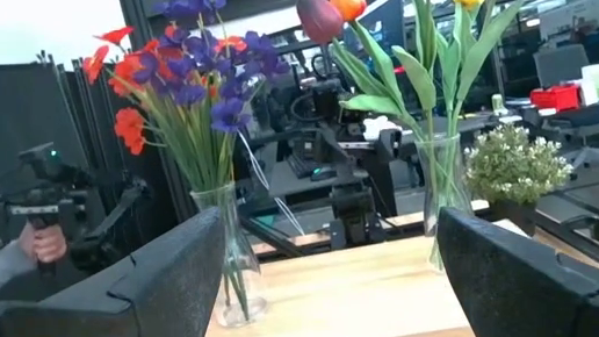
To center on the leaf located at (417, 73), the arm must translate right.
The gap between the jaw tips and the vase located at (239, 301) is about 32 centimeters.
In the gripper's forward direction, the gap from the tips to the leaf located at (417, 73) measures 24 centimeters.
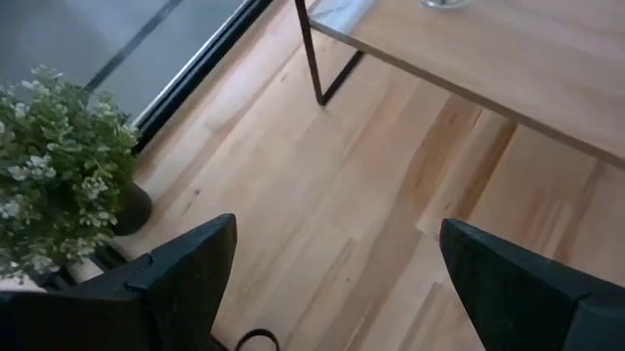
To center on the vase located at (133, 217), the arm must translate left.
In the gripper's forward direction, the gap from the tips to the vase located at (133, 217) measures 24 centimeters.
